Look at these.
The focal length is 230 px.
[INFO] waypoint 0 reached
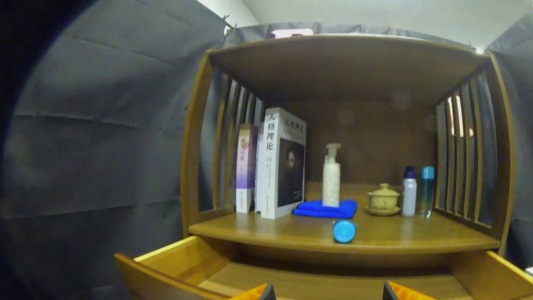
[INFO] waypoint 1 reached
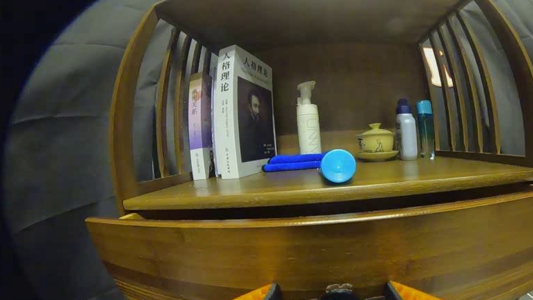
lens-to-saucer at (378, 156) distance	38cm
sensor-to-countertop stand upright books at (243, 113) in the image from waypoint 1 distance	39cm
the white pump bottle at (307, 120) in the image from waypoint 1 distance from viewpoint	44cm
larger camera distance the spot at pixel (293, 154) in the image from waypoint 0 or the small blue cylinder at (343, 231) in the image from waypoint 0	The spot at pixel (293, 154) in the image from waypoint 0
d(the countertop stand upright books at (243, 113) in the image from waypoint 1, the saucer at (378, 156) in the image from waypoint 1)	26cm
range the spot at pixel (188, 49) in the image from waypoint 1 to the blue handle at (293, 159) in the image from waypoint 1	35cm
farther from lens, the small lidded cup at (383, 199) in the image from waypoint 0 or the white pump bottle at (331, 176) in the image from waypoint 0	The white pump bottle
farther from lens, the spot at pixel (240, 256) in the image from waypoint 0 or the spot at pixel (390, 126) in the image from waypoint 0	The spot at pixel (390, 126) in the image from waypoint 0
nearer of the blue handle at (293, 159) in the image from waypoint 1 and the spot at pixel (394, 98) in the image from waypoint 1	The blue handle at (293, 159) in the image from waypoint 1
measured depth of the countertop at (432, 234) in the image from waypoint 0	27cm
